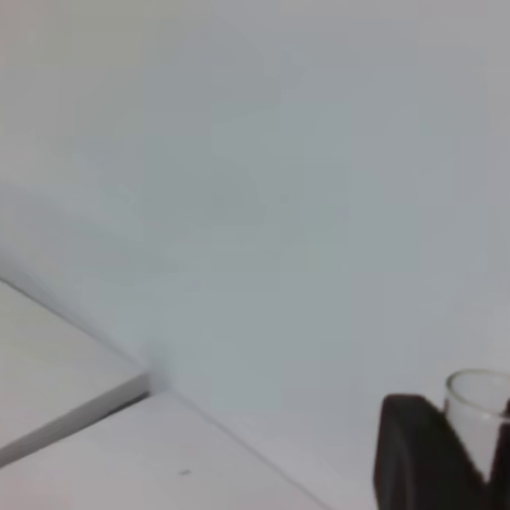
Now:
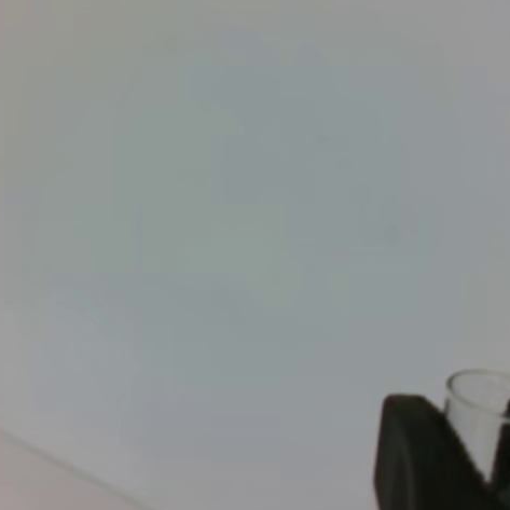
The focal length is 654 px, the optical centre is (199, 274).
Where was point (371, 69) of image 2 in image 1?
[467, 222]
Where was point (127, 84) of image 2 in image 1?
[294, 191]
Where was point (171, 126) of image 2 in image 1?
[324, 226]
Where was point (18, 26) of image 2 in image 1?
[220, 134]
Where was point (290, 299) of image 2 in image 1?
[402, 361]
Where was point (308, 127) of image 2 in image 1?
[421, 249]
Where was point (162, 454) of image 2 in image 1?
[303, 444]
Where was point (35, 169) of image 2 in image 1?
[224, 231]
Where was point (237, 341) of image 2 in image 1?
[362, 380]
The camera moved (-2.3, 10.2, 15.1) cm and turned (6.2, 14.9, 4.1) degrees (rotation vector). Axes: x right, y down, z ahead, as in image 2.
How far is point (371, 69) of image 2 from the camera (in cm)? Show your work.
Match in image 1: (467, 222)
Lens distortion: small
Without the rotation = (467, 222) rotated by (-6.2, -14.9, -4.1) degrees = (282, 282)
Disparity in y = 282 - 69 = 213 px
Pixels from centre = 282 - 274 = 8 px
Depth = (focal length × move down - pixels from centre × move ahead) / disparity = (654 × 10.2 - 8 × 15.1) / 213 = (6670.8 - 120.8) / 213 = 6550 / 213 = 30.8 cm
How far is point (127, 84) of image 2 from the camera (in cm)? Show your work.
Match in image 1: (294, 191)
Lens distortion: small
Without the rotation = (294, 191) rotated by (-6.2, -14.9, -4.1) degrees = (119, 262)
Disparity in y = 262 - 84 = 178 px
Pixels from centre = 262 - 274 = -12 px
Depth = (focal length × move down - pixels from centre × move ahead) / disparity = (654 × 10.2 - (-12) × 15.1) / 178 = (6670.8 - (-181.2)) / 178 = 6852 / 178 = 38.5 cm
